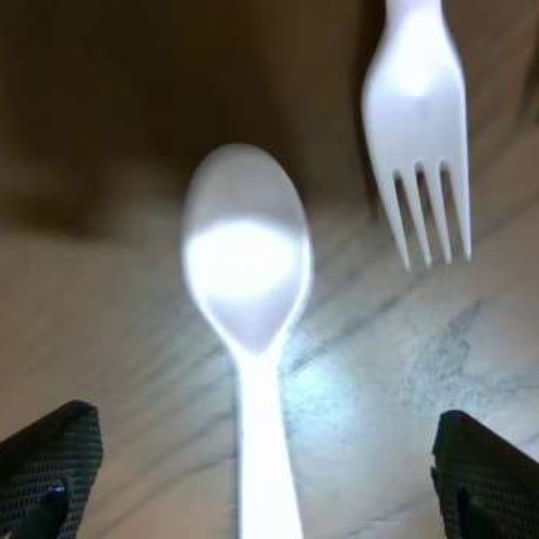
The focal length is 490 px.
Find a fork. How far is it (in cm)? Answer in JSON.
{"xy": [412, 92], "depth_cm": 11.8}
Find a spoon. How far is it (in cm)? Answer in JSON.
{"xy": [246, 241], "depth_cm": 12.3}
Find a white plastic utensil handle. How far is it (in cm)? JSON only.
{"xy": [265, 485], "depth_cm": 15.9}
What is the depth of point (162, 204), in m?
0.128
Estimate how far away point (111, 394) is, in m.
0.147
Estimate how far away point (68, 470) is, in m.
0.089
